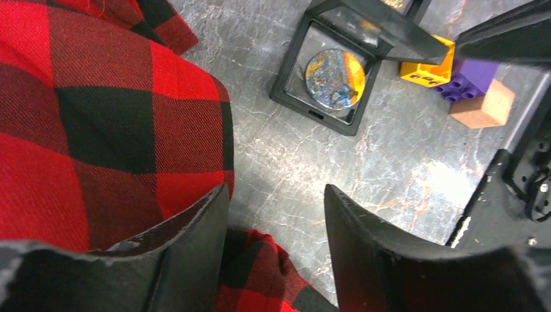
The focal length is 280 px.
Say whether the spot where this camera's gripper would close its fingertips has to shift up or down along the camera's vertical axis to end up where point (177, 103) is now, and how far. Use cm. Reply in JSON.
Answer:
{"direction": "up", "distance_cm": 4.4}

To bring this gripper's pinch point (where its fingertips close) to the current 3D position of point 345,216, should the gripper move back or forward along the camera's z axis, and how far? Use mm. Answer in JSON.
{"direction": "back", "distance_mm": 48}

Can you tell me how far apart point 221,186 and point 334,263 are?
0.064 meters

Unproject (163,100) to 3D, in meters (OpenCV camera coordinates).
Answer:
(-0.054, -0.026, 0.129)

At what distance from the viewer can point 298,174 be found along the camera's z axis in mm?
204

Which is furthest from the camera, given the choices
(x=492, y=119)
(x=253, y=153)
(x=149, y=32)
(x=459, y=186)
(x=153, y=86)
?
(x=459, y=186)

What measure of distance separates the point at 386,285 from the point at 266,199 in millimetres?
137

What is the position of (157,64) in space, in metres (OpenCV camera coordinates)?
(-0.057, -0.043, 0.131)

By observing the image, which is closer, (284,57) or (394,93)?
(284,57)

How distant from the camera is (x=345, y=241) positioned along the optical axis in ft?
0.336

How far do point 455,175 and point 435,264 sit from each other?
24.4cm

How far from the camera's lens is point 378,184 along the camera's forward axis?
22.5 cm

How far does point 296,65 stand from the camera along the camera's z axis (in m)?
0.204

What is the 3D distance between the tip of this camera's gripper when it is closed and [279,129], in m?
0.063

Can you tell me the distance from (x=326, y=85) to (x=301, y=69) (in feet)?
0.078

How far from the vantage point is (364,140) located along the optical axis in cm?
22.1

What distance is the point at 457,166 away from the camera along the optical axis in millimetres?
250

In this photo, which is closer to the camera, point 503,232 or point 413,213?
point 413,213

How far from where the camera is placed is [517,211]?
0.895 ft

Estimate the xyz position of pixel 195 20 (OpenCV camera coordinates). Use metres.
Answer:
(-0.055, -0.089, 0.182)

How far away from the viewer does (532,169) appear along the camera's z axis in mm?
269

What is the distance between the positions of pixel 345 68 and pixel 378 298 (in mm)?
163

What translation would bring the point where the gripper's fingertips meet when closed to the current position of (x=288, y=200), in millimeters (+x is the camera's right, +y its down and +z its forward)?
(8, 13, 52)

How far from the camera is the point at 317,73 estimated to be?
0.194m

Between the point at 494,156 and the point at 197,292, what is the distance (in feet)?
0.968

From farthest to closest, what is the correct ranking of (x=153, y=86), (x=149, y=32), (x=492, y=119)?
(x=492, y=119), (x=149, y=32), (x=153, y=86)

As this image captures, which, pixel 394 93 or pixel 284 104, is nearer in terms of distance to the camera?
pixel 284 104
